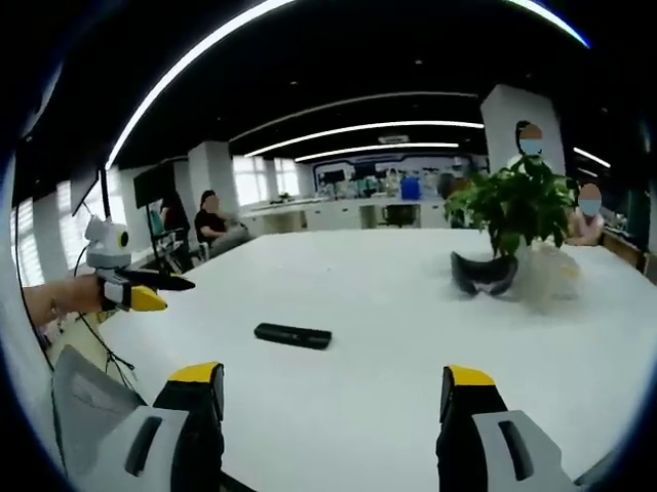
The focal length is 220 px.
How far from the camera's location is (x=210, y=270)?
824mm

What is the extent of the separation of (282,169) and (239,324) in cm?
463.9

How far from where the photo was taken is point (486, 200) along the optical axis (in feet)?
1.323

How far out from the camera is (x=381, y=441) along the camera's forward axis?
0.171m

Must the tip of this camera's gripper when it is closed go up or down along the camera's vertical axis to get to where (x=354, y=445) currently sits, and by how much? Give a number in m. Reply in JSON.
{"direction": "down", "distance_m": 0.147}

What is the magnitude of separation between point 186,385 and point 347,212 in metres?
2.629

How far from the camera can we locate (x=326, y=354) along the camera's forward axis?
1.074 feet

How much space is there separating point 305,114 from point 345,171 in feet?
6.428

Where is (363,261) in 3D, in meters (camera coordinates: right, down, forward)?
(0.110, 0.003, 0.703)

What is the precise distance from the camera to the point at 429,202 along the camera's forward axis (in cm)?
225.8

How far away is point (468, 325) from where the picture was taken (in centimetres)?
32.4

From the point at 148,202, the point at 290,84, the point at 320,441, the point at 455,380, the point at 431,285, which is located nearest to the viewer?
the point at 455,380

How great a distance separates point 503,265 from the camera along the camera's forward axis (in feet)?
1.189

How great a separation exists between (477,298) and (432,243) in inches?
17.12

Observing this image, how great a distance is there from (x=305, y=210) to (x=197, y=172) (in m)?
1.939

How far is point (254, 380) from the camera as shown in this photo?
0.279m

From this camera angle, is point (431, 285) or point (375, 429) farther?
point (431, 285)

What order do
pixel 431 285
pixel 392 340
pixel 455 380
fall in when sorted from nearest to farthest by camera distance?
1. pixel 455 380
2. pixel 392 340
3. pixel 431 285

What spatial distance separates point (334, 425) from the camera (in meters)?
0.201

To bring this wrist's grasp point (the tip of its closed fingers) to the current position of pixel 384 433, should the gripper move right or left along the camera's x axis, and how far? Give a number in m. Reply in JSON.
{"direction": "right", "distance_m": 0.050}

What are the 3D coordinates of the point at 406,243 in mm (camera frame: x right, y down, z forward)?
(307, -71, 838)

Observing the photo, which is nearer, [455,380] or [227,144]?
[455,380]

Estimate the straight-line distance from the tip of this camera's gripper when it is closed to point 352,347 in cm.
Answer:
22.6

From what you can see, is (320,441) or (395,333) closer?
(320,441)

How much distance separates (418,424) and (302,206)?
2956 millimetres

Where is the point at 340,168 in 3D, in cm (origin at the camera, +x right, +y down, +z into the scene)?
(23.2, -213.8, 466.5)

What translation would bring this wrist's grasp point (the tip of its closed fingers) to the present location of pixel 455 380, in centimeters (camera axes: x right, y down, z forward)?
(5.0, 0.3, -4.7)
